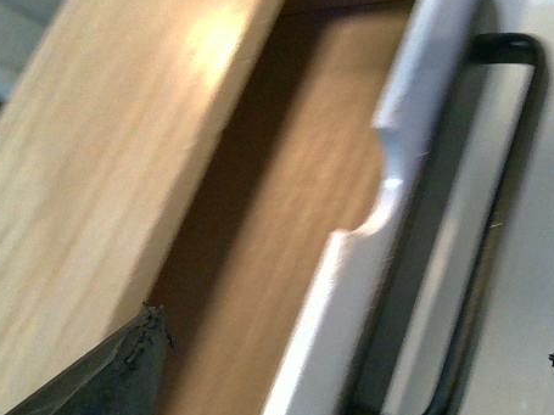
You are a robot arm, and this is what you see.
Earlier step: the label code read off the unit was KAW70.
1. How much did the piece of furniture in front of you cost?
I can't tell its price from this photo.
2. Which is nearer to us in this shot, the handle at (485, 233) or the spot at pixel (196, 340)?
The handle at (485, 233).
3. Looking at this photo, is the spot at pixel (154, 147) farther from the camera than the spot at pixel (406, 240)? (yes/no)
Yes.
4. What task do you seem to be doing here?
Opening or closing a drawer
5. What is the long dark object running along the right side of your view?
It looks like a dark handle on a pale front panel.
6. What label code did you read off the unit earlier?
KAW70
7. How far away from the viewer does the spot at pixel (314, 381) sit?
14.5 centimetres.
